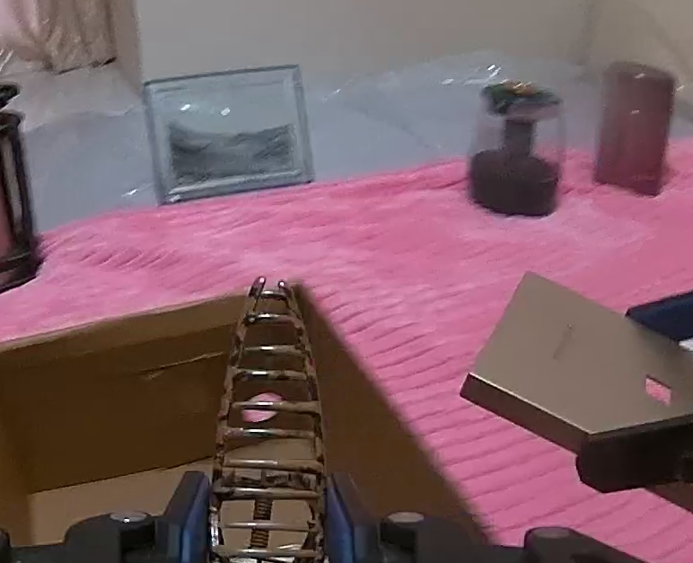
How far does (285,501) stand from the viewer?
0.471 ft

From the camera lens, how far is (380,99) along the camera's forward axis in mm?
1332

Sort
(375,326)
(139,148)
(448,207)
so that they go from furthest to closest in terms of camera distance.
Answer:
(139,148), (448,207), (375,326)

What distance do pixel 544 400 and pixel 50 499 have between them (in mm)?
362

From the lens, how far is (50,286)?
0.662m

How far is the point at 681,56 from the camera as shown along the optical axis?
146.4cm

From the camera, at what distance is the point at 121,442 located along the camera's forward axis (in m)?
0.422

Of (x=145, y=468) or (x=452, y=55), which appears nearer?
(x=145, y=468)

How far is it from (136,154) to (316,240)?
1.325 feet

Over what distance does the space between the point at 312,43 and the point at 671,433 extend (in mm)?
1421

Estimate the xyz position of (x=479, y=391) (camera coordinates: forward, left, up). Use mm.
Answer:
(198, -41, -33)

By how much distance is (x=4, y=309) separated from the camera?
62.6cm

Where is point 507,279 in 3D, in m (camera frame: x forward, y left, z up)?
(0.676, -0.165, 0.003)

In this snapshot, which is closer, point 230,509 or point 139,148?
point 230,509

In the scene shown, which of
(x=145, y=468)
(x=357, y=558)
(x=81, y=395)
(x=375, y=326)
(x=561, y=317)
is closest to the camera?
(x=357, y=558)

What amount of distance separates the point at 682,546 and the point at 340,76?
1305 mm

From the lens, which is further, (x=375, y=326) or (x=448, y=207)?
(x=448, y=207)

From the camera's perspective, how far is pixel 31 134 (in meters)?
1.086

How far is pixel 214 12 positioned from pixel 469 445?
116.6 cm

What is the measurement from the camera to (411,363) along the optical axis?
55.6cm

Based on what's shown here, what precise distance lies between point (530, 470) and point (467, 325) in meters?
0.179

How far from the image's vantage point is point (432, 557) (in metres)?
0.091

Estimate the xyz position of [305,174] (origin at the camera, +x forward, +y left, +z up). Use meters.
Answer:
(0.929, 0.056, 0.149)
